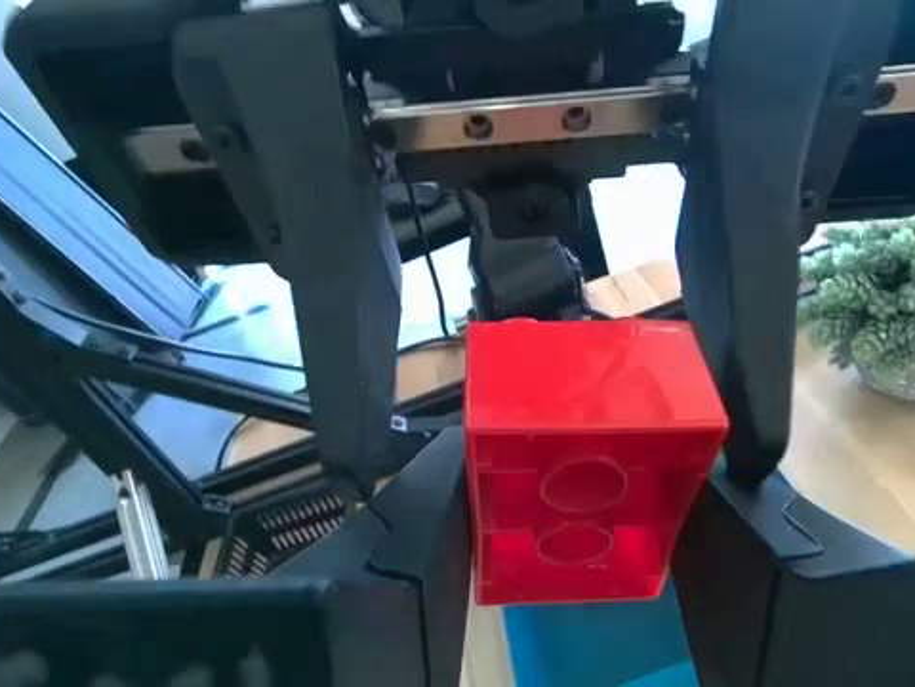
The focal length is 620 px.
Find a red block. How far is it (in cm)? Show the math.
Pixel: (595, 418)
Edge pixels: (468, 463), (713, 459)
Apparent span = √((713 - 468)² + (463 - 459)²) = 245 px
Actual span ≈ 3.3 cm
Distance = focal length × actual span / apparent span = 620 × 3.3 / 245 = 8.4 cm
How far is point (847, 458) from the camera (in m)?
0.444
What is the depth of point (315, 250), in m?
0.099
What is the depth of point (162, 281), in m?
3.107
